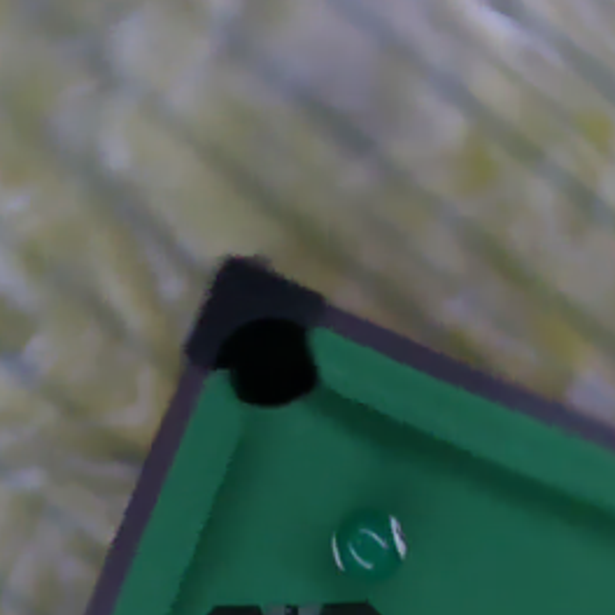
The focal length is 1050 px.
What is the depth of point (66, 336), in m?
0.437
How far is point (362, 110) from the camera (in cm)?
42.2
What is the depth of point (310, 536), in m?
0.391
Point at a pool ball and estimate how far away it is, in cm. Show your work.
Location: (366, 536)
Endpoints: (334, 538), (405, 552)
Span in pixels = sqrt((405 - 334)^2 + (552 - 538)^2) = 72 px
Physical span: about 2.6 cm
Depth = focal length * physical span / span in pixels = 1050 * 2.6 / 72 = 37.9 cm
